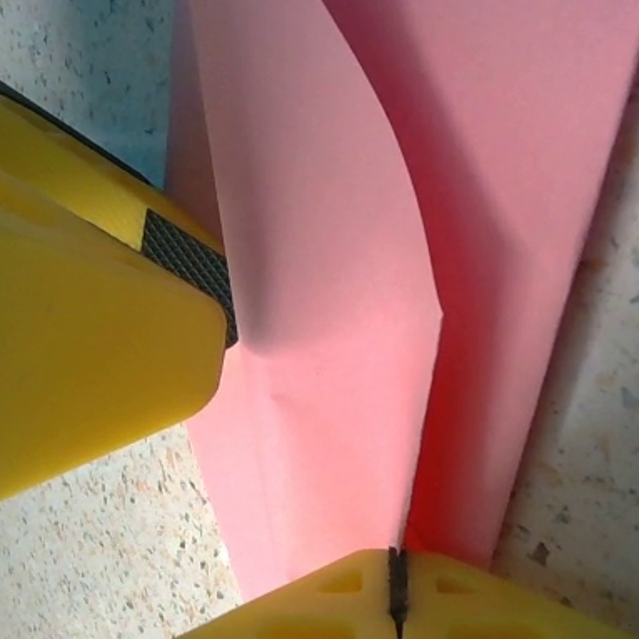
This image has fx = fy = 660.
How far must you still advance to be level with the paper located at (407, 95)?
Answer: 0.9in
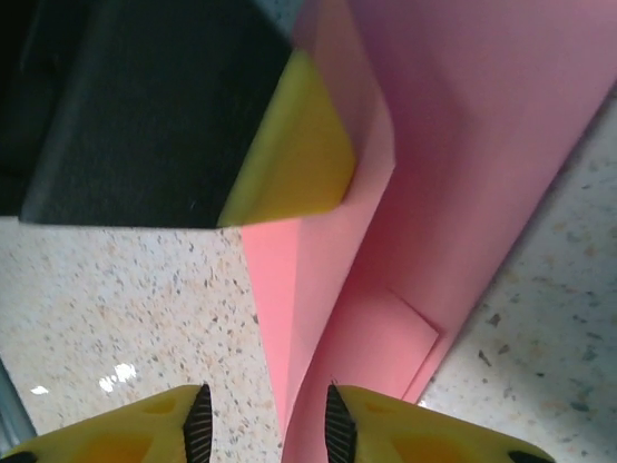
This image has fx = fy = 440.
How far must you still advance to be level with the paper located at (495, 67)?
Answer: 1.9in
